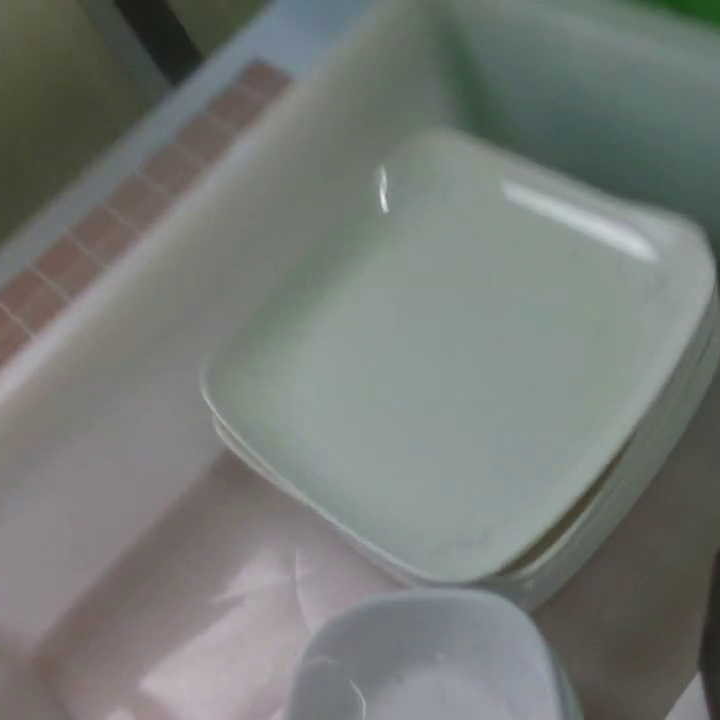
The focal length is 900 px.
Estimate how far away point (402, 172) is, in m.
0.58
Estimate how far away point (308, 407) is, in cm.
52.1
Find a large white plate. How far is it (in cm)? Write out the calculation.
Pixel: (435, 386)
Endpoints: (322, 514), (599, 193)
Size in the image = sqrt((599 - 322)**2 + (514 - 193)**2) = 424 px
Real size ~ 24.2 cm
Distance = focal length * real size / size in the image = 900 * 24.2 / 424 = 51.4 cm
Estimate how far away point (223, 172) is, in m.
0.54
